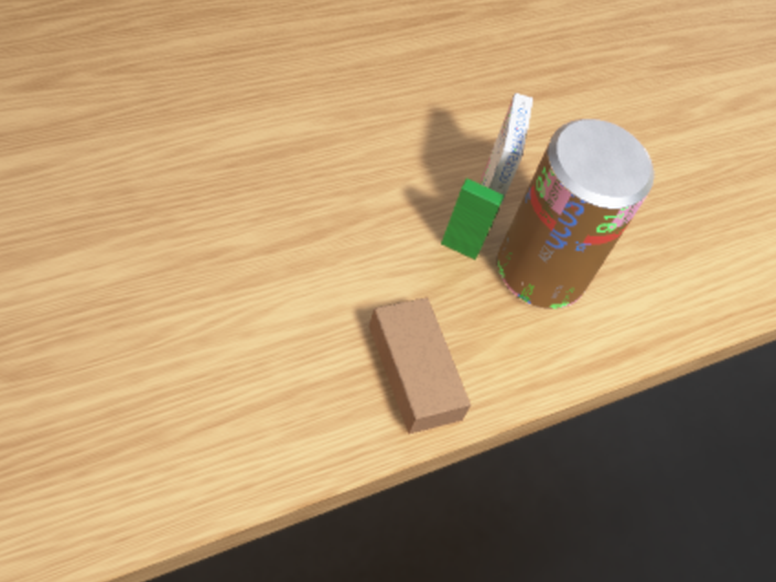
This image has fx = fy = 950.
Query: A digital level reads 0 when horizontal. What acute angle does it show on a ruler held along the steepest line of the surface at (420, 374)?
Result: 0°.
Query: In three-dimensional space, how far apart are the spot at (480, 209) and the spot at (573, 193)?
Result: 8 cm.
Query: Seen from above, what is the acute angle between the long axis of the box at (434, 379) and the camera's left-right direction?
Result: 71°.
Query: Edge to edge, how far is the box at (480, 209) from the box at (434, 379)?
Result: 6 cm.
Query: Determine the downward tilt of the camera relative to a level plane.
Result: 57°.
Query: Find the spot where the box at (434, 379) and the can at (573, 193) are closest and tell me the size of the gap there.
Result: 6 cm.
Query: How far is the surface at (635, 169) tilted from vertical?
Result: 90°.
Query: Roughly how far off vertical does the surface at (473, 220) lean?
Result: 0°.
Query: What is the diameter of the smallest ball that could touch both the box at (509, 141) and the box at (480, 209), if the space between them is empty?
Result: 1 cm.
